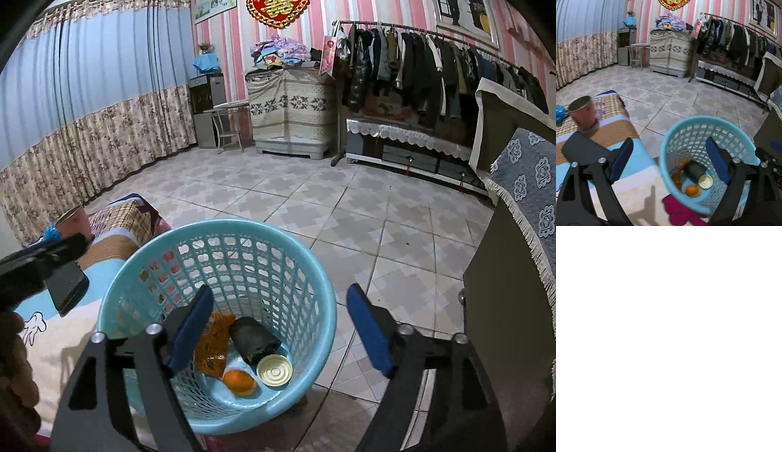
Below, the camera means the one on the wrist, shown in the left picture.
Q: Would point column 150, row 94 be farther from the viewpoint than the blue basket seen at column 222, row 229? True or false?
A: true
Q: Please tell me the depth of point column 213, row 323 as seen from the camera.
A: 33.8 centimeters
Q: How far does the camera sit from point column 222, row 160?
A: 210.2 centimeters
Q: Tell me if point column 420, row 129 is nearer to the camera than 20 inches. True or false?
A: false
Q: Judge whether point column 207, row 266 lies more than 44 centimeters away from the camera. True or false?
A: false
